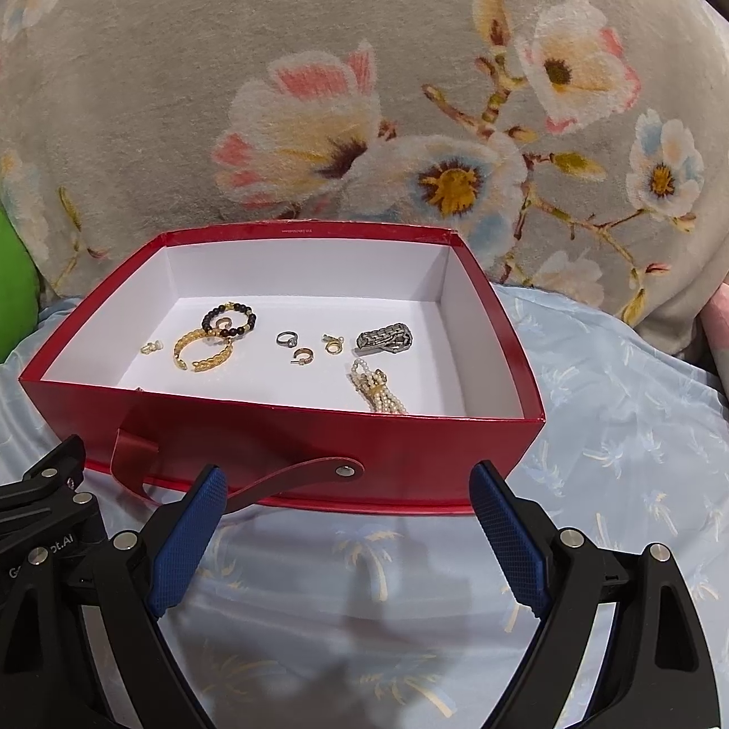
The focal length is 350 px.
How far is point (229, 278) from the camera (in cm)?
37.3
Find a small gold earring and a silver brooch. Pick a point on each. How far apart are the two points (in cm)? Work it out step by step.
Small gold earring: at (151, 348), depth ≈ 31.7 cm
Silver brooch: at (384, 341), depth ≈ 31.2 cm
Difference in the image plane ≈ 23.5 cm
Depth difference = 31.7 − 31.2 = 0.5 cm
Total distance = √(difference in the image plane² + depth difference²) = √(23.5² + 0.5²) = 23.5 cm
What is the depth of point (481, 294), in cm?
25.5
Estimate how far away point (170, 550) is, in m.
0.066
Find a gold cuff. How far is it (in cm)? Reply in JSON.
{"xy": [204, 354], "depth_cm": 31.6}
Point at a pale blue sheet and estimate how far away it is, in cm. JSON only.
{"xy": [600, 449], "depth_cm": 26.1}
